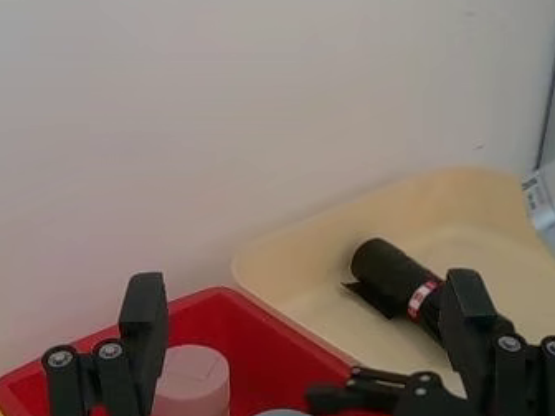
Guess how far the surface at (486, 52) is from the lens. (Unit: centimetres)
Maybe 76.9 centimetres.

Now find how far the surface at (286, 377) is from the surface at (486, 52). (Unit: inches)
The distance is about 19.1 inches.

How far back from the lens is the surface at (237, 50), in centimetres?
Somewhere near 53.3 centimetres.

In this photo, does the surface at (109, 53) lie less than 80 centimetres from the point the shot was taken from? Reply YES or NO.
YES

